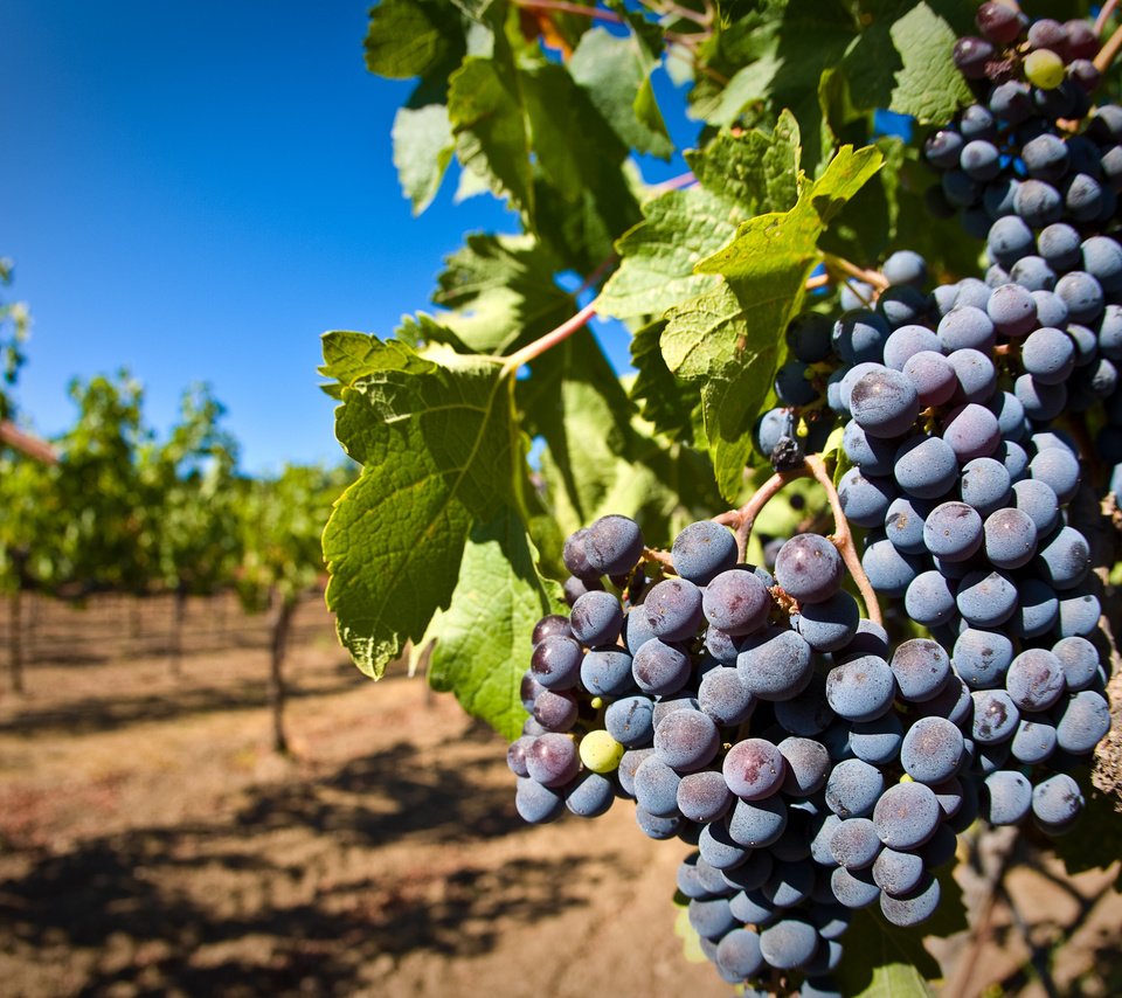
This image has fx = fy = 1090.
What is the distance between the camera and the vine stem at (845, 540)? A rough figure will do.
The camera is 21 centimetres from the vine stem at (845, 540).
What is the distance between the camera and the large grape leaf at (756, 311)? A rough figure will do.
The camera is 23 centimetres from the large grape leaf at (756, 311).
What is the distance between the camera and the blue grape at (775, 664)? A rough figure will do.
The camera is 19 centimetres from the blue grape at (775, 664).
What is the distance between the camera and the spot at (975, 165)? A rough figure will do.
The camera is 24 centimetres from the spot at (975, 165).
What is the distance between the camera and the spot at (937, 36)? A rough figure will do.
The camera is 25 centimetres from the spot at (937, 36).
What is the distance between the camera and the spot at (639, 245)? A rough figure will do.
The camera is 25 centimetres from the spot at (639, 245).
